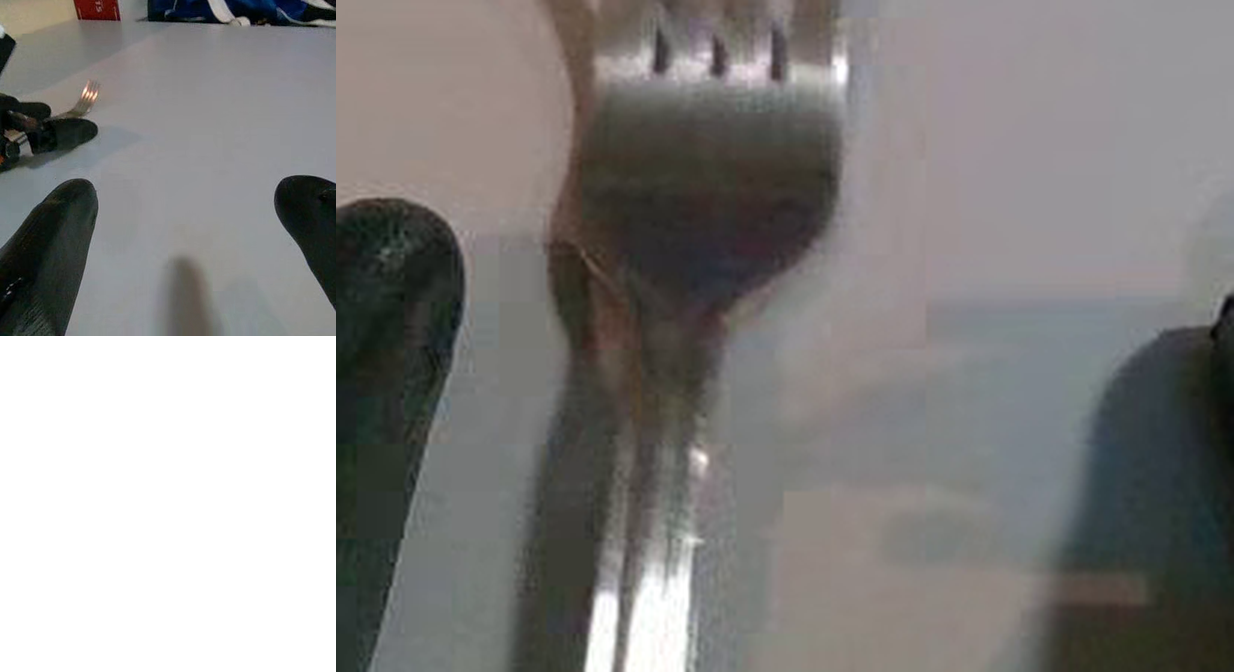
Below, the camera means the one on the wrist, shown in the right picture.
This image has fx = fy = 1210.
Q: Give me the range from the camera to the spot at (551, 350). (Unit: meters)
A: 0.106 m
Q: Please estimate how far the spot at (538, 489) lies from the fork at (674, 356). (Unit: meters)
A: 0.016 m
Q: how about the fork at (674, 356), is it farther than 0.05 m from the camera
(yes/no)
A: yes
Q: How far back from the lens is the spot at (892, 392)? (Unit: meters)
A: 0.105 m
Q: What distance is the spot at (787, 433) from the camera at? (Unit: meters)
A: 0.103 m
